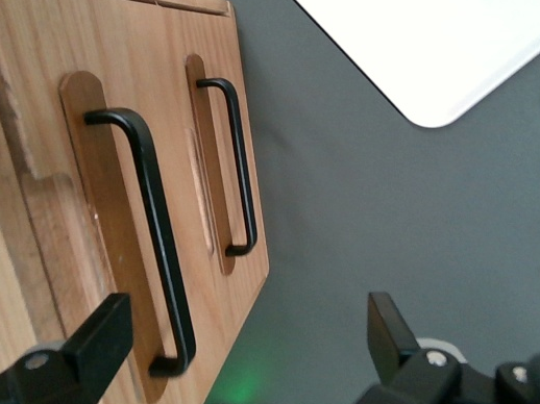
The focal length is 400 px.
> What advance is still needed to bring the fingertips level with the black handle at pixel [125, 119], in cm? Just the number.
5.8
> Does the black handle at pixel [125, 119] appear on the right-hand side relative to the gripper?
No
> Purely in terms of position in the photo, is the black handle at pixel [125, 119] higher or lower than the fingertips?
Higher
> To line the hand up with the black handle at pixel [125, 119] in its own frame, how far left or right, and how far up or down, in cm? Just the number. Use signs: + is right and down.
-6.4, -6.8
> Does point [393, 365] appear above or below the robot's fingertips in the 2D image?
Below
